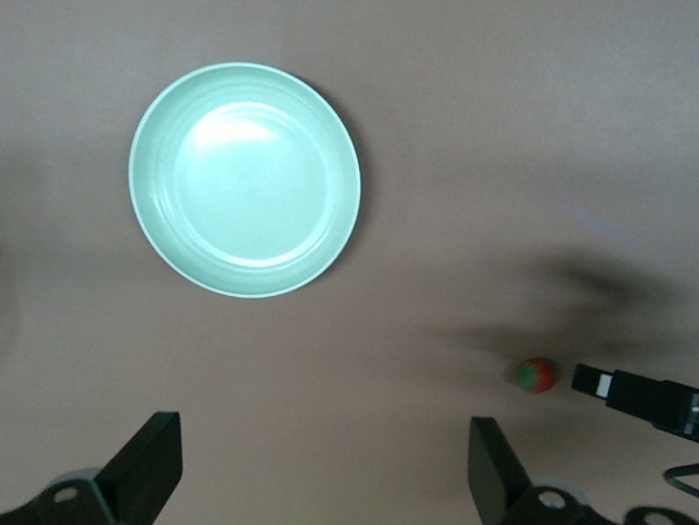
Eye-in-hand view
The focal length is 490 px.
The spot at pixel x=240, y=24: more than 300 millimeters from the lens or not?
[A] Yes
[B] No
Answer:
[A]
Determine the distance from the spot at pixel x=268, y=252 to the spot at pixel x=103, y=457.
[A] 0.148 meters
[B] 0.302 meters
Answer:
[B]
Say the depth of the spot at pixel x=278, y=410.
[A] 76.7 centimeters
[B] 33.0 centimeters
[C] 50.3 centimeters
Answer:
[C]
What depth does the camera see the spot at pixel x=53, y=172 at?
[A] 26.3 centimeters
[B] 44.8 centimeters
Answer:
[B]
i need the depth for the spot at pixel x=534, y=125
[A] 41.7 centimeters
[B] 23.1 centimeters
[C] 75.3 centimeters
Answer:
[A]
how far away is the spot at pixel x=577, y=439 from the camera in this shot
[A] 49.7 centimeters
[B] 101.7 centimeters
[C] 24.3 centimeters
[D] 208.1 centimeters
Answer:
[A]
